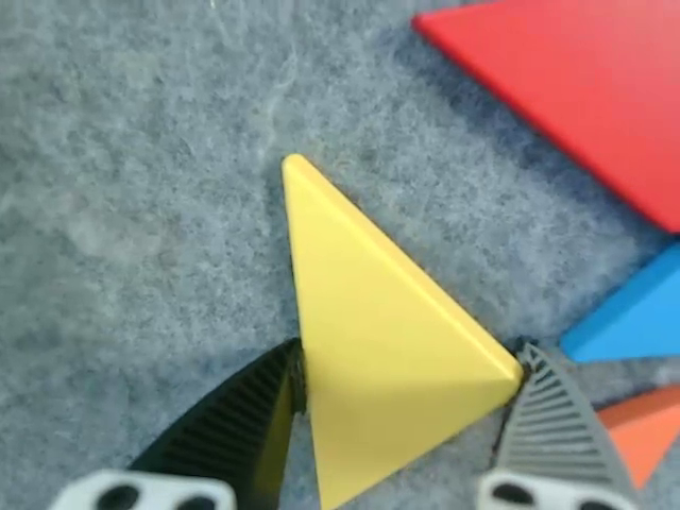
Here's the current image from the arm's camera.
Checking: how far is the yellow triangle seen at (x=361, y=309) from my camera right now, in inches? roughly 4.2 inches
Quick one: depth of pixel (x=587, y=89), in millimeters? roughly 87 millimeters
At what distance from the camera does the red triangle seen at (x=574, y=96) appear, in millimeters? roughly 88 millimeters
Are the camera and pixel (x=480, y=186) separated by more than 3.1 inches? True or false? true
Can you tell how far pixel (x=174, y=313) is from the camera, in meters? roughly 0.116 meters
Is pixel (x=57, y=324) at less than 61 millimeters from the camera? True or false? false
